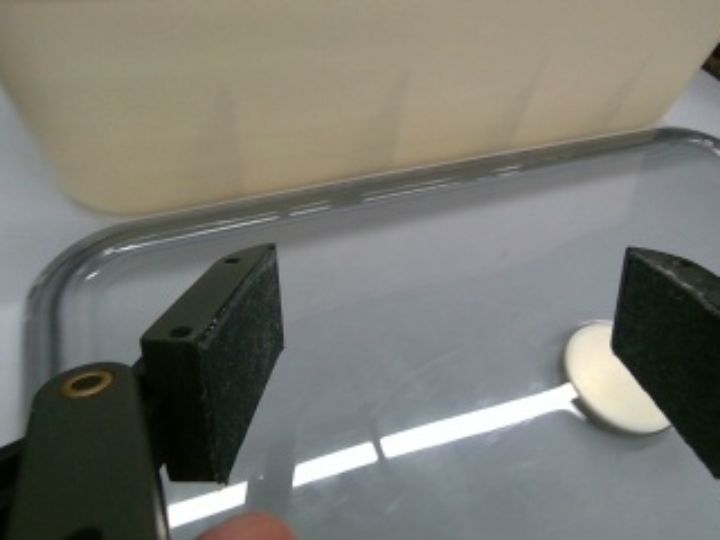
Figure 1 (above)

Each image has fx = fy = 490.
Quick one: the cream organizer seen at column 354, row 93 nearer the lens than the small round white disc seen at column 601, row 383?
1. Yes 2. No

2.

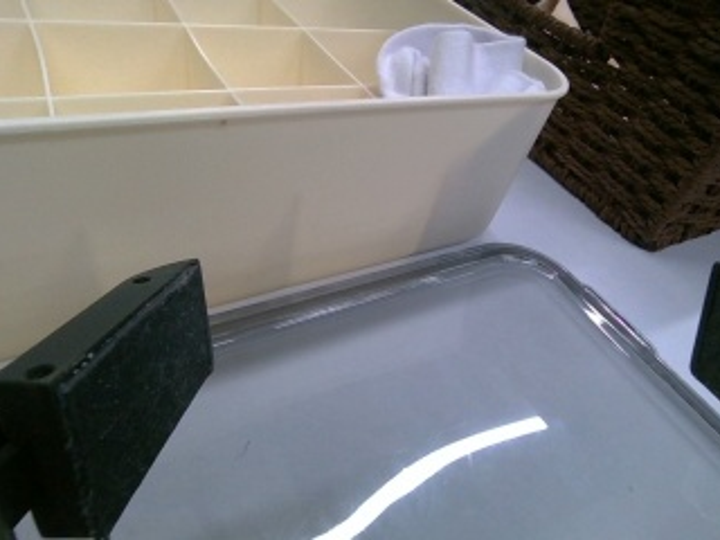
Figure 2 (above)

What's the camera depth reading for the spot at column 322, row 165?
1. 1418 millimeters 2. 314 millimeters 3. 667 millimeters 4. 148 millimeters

4.

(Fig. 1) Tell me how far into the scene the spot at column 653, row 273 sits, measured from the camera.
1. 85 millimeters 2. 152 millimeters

1.

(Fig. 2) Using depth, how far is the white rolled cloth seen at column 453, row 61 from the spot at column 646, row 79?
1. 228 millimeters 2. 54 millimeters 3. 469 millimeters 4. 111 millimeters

4.

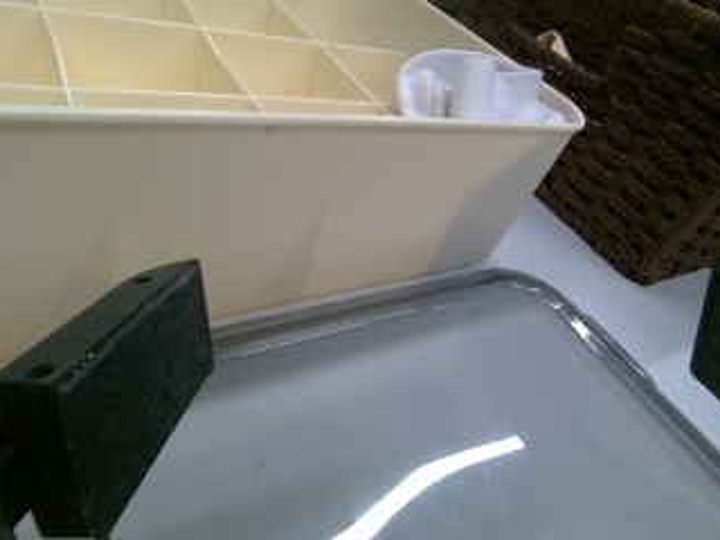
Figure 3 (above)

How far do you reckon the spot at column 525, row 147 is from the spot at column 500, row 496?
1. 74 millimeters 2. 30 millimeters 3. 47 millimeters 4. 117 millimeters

4.

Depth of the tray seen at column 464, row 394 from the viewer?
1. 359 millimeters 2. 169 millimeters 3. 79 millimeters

2.

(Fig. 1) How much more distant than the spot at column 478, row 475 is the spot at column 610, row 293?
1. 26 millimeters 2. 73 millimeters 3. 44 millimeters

3.

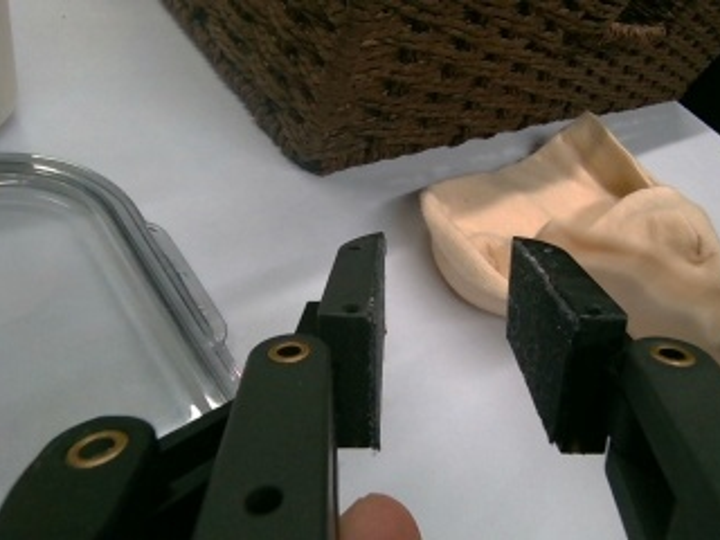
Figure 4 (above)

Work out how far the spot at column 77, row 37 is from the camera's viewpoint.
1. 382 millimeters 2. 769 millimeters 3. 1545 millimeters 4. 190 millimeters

4.

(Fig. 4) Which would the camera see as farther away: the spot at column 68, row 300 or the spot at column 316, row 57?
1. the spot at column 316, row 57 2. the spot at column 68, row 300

1.

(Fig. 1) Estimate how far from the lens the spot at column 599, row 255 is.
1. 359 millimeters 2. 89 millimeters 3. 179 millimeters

3.

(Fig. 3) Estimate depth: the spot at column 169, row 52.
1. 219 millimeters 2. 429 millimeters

1.

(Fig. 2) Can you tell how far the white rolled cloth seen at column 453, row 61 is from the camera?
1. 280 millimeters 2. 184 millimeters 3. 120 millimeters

2.

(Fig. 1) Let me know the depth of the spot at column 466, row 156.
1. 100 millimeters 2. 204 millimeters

2.

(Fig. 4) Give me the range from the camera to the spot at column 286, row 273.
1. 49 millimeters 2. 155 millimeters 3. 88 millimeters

2.

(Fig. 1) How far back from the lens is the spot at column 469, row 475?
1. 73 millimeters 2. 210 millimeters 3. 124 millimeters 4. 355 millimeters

3.

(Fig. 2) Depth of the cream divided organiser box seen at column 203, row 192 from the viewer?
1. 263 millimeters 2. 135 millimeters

2.

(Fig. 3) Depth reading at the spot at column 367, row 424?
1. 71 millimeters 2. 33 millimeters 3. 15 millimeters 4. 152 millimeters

4.

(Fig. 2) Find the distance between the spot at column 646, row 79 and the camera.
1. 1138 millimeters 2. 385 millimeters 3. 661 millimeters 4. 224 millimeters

4.

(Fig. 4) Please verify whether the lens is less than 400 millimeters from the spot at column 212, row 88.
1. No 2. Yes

2.

